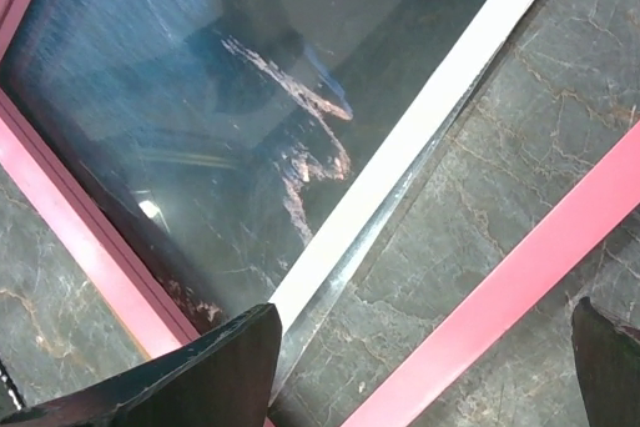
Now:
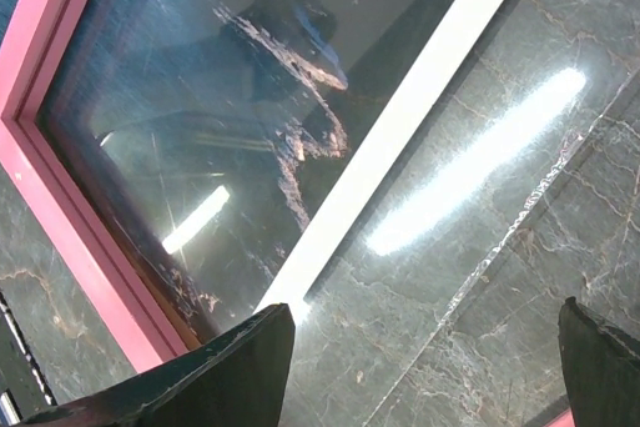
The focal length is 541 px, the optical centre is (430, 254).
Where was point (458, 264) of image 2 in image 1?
[456, 284]
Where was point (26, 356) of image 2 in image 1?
[2, 377]
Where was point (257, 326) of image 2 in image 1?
on the gripper
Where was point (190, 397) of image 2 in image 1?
on the gripper
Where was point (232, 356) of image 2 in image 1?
on the gripper
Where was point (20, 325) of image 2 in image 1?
out of view
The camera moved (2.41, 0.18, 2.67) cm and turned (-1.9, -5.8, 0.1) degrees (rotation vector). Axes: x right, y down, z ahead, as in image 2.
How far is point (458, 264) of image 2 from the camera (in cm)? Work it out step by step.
Match in image 1: (456, 284)
Lens distortion: small
Without the rotation = (456, 284) rotated by (1.9, 5.8, -0.1) degrees = (511, 266)
Parallax in x = 511 - 458 = 53 px
Pixels from centre = 511 - 430 = 81 px
Depth = (focal length × move right - pixels from centre × move ahead) / parallax = (541 × 2.41 - 81 × 2.67) / 53 = (1303.81 - 216.27) / 53 = 1087.54 / 53 = 20.5 cm
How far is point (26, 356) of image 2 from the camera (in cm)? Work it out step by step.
Match in image 1: (2, 377)
Lens distortion: small
Without the rotation = (2, 377) rotated by (1.9, 5.8, -0.1) degrees = (87, 351)
Parallax in x = 87 - 26 = 61 px
Pixels from centre = 87 - 430 = -343 px
Depth = (focal length × move right - pixels from centre × move ahead) / parallax = (541 × 2.41 - (-343) × 2.67) / 61 = (1303.81 - (-915.81)) / 61 = 2219.62 / 61 = 36.4 cm
